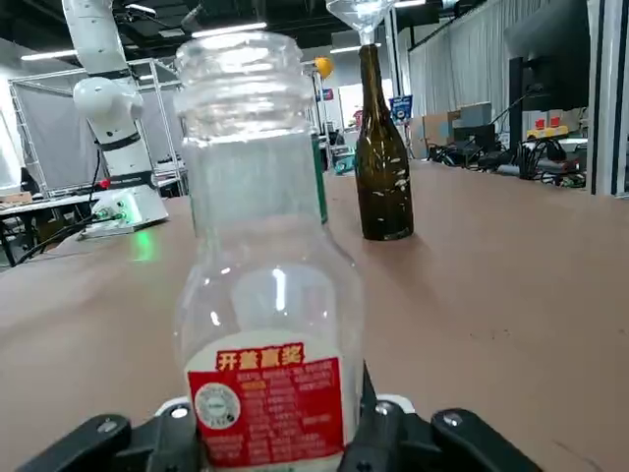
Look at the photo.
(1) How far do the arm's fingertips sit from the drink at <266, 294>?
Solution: Around 2.7in to the drink at <266, 294>.
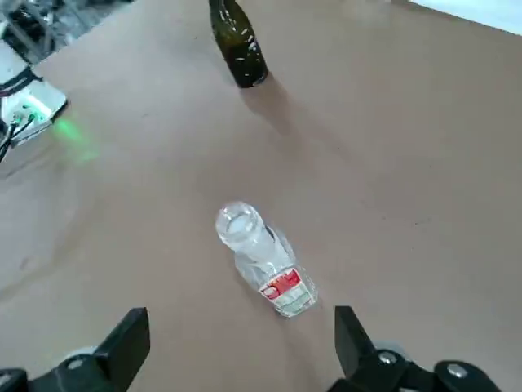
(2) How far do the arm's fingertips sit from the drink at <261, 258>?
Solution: Around 5.5in to the drink at <261, 258>.
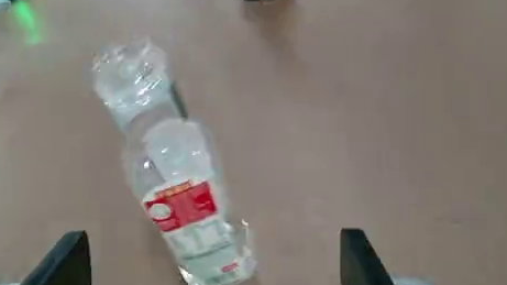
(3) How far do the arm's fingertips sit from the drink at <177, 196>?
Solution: Around 3.6in to the drink at <177, 196>.
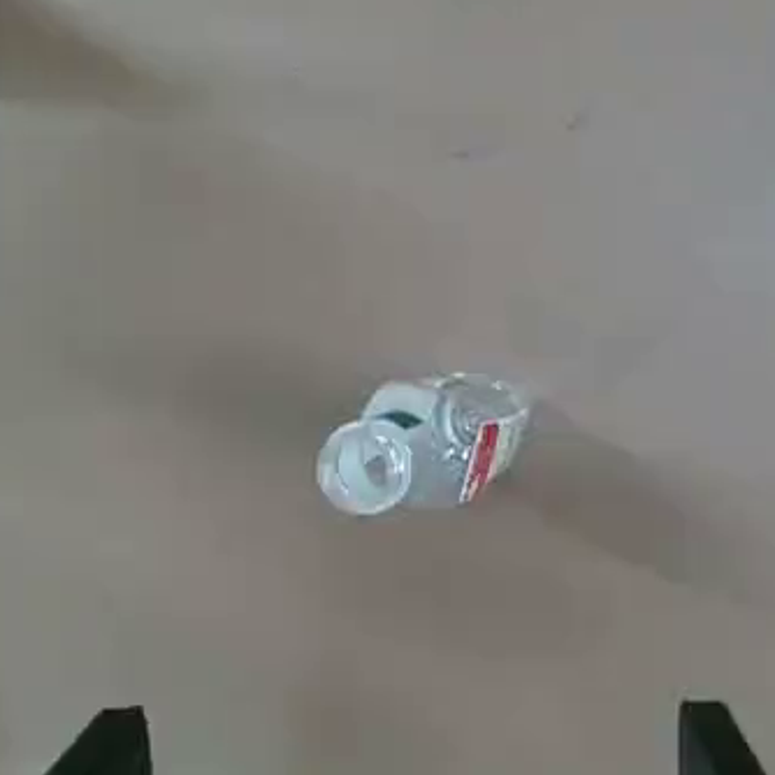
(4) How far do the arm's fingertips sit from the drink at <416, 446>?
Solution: Around 10.0in to the drink at <416, 446>.
